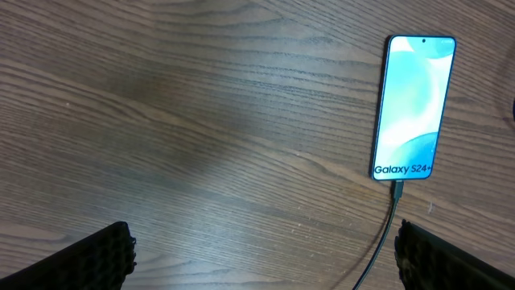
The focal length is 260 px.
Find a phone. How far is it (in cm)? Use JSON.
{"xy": [419, 60], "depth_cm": 27.0}
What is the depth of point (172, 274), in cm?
30.7
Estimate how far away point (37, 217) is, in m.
0.270
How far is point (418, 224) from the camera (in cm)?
33.4
